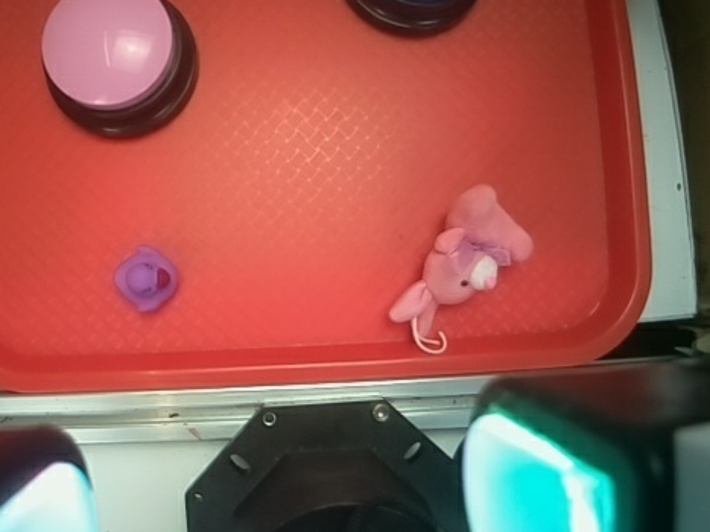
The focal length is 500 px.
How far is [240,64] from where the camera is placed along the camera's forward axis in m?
0.304

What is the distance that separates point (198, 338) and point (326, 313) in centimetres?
7.7

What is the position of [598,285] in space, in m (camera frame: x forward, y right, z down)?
(0.326, 0.151, 0.012)

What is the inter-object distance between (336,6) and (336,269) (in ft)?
0.547

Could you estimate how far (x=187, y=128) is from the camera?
0.295 m

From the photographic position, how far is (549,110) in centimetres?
32.7

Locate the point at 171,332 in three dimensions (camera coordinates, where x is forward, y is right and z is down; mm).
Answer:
(282, -106, 39)

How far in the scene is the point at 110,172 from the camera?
0.936ft

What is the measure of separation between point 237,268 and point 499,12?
0.766ft

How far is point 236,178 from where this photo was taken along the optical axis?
29.7 centimetres

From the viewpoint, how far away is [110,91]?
263mm

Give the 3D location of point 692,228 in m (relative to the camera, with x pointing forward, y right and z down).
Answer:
(0.354, 0.229, -0.025)

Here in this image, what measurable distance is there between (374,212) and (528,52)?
145 millimetres

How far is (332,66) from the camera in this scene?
1.023 ft

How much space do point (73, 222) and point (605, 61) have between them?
0.346 metres

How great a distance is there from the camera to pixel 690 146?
1.170 ft

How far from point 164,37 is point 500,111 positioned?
20.6 centimetres

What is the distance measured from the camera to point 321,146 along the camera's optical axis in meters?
0.306
